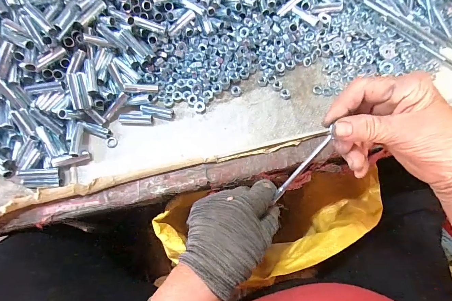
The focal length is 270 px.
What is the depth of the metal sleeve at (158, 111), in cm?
35.0
